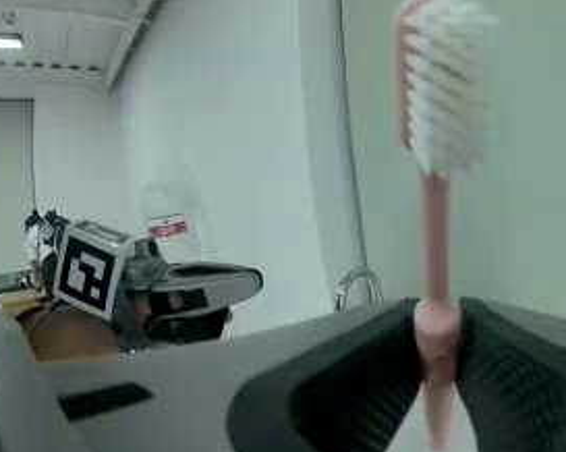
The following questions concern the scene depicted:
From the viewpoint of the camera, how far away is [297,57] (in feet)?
2.988

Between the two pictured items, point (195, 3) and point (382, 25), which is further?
point (195, 3)

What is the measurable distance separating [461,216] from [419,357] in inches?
29.19

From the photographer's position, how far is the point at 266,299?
1.357 meters

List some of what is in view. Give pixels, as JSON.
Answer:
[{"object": "pink toothbrush", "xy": [436, 175]}]

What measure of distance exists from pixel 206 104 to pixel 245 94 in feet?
1.333

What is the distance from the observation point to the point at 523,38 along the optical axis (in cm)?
47.2

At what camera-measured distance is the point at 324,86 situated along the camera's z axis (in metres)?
0.955

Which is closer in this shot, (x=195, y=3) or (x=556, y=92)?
(x=556, y=92)

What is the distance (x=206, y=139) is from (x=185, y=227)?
47.6 centimetres

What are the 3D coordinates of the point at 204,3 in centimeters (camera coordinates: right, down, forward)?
(-51.4, -110.5, 150.9)

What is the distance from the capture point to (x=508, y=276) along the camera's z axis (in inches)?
25.62

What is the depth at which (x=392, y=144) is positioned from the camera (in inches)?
33.95

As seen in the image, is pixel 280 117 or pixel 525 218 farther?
pixel 280 117

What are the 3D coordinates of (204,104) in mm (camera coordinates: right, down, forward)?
(-408, -557, 1553)

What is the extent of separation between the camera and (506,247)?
637mm

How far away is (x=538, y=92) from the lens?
0.481 metres

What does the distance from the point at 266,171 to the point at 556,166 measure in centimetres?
92.1
